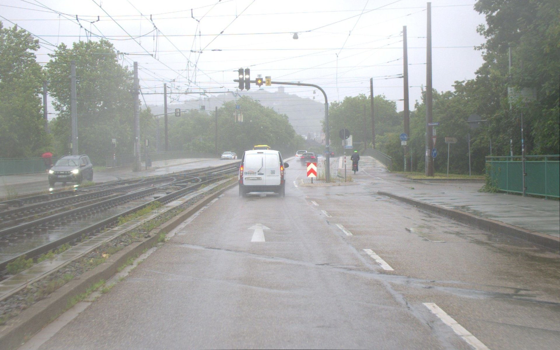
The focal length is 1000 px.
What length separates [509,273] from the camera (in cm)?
1318

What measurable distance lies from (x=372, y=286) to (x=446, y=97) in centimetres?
6857

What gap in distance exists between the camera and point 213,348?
8.02m

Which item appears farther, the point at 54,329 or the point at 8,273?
the point at 8,273

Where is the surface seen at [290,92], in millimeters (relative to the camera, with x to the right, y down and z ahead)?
(643, -4109, 52035)

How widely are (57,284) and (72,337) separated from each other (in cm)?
244

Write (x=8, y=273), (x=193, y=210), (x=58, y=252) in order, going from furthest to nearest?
(x=193, y=210), (x=58, y=252), (x=8, y=273)

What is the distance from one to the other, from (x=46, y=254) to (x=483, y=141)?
2272 inches

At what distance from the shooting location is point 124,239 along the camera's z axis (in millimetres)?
16605

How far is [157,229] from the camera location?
18615 mm

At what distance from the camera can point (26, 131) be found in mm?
78456

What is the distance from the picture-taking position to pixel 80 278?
11.0 meters

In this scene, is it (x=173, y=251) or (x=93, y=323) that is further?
(x=173, y=251)

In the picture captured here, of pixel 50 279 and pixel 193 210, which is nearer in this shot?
pixel 50 279

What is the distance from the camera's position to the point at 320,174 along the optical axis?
52199 mm

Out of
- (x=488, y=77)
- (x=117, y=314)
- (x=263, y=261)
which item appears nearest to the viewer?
(x=117, y=314)

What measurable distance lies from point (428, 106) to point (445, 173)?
5946mm

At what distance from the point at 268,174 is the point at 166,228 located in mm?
18274

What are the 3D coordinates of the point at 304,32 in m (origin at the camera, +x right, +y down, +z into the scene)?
(1.40, -7.49, 54.29)

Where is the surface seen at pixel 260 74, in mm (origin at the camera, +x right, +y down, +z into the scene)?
(-973, -5189, 53770)

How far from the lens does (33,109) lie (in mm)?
77018

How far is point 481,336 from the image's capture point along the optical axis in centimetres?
845

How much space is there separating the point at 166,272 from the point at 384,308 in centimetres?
382
